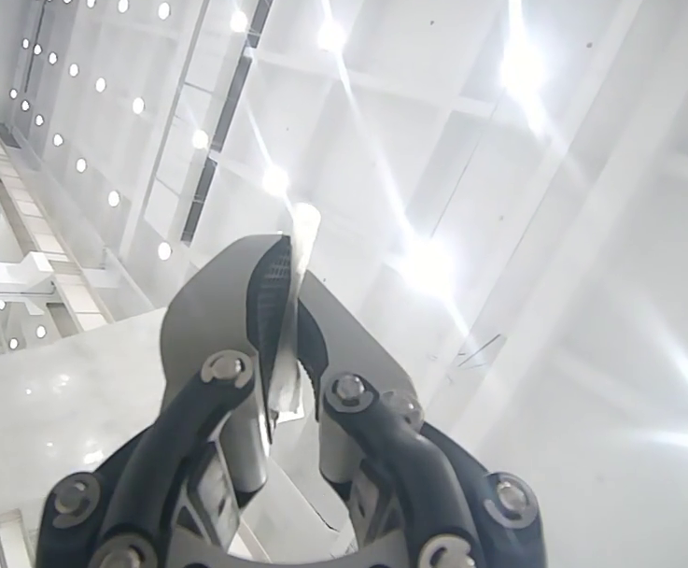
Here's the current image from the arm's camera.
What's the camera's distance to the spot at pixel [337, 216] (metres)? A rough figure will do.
~7.3 m

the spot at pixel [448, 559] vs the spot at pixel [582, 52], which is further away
the spot at pixel [582, 52]

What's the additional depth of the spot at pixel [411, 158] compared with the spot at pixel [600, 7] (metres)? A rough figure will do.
~1.3 m

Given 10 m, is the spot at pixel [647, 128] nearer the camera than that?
yes

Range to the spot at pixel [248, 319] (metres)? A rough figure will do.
~0.1 m

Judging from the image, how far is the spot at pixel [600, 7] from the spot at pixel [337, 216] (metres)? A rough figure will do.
~4.2 m

